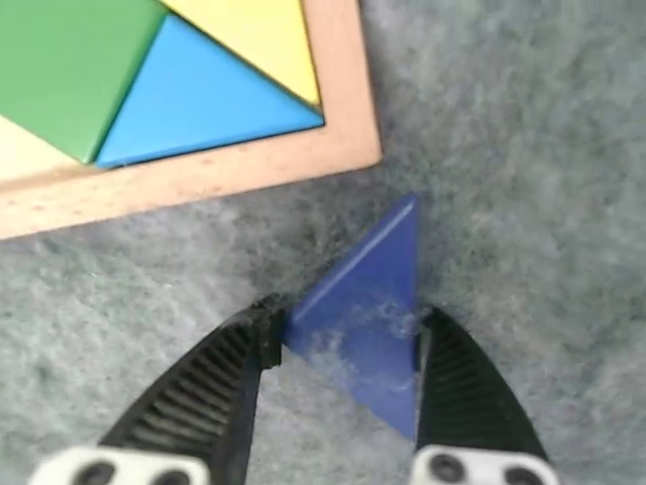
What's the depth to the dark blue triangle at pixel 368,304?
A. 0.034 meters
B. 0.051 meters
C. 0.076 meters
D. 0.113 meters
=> D
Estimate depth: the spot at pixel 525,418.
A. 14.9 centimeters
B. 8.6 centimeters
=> B
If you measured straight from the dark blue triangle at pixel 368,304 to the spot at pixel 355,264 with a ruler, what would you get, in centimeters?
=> 1.1 centimeters
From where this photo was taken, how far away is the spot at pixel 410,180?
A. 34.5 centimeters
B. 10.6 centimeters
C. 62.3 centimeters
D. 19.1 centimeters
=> B
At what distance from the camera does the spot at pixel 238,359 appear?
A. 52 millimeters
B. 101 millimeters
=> B
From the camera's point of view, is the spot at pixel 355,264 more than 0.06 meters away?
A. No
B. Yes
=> B
